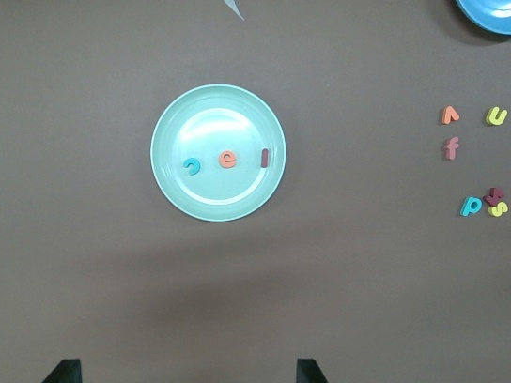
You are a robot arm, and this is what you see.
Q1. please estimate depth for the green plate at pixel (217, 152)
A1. 54.8 cm

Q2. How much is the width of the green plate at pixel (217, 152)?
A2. 19.8 cm

